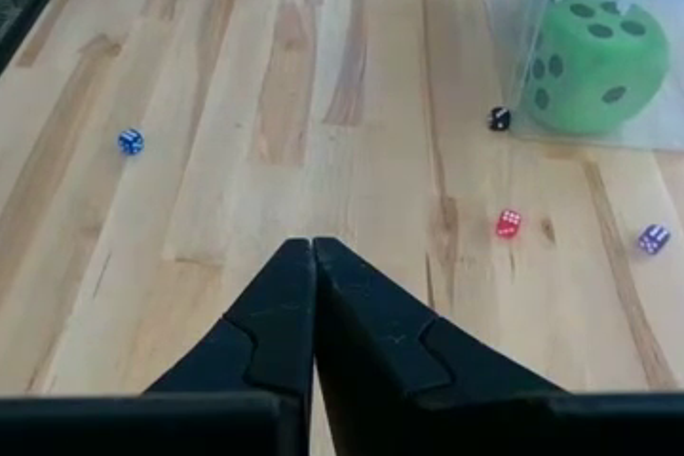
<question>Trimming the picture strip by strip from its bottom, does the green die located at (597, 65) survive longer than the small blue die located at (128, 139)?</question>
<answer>yes</answer>
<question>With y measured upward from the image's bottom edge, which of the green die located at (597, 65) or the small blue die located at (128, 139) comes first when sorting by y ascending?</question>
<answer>the small blue die</answer>
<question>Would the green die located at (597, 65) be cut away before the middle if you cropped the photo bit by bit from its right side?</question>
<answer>yes</answer>
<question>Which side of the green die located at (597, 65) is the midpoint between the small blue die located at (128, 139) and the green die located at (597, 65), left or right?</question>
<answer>left</answer>
